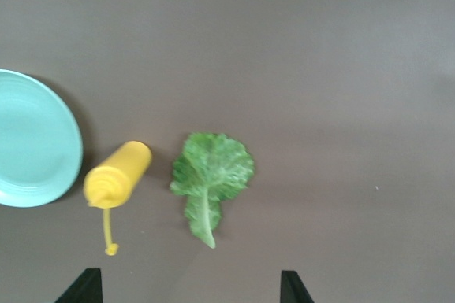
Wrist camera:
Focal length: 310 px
In the camera picture, the vertical way to aim at the yellow squeeze bottle is up.
The mint-green plate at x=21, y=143 appears at a camera distance of 0.449 metres.
In the tool frame, the green lettuce leaf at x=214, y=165 is offset from the fingertips by 0.015 metres to the right, 0.028 metres up and 0.286 metres forward.
